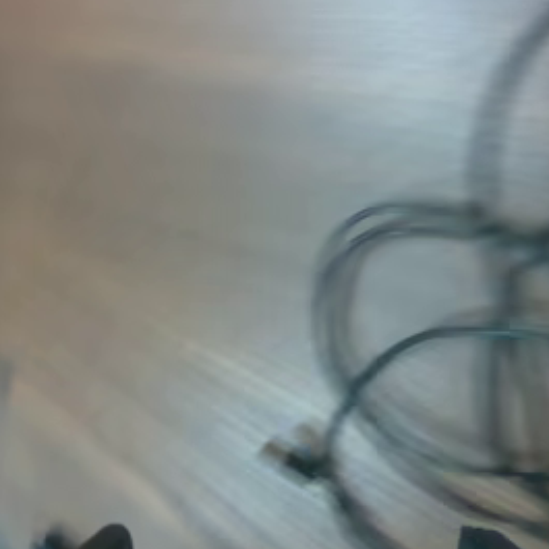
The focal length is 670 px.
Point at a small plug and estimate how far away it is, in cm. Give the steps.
Location: (295, 452)
Opposite edges: (279, 436), (326, 467)
Span in pixels = √((326 - 279)² + (467 - 436)²) = 56 px
Real span ≈ 2.9 cm
Depth = focal length · real span / span in pixels = 670 · 2.9 / 56 = 34.7 cm
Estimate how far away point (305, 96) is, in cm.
29.8
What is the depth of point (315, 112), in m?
0.30
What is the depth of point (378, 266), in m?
0.29
